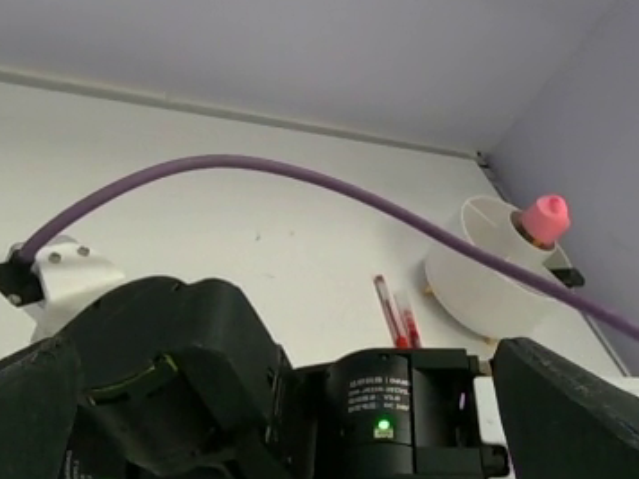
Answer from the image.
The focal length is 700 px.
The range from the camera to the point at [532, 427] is 12.5 centimetres.
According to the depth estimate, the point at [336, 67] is 89.0 centimetres from the camera.
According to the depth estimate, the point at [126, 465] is 28.5 centimetres from the camera.
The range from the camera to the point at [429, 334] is 73.8 centimetres.
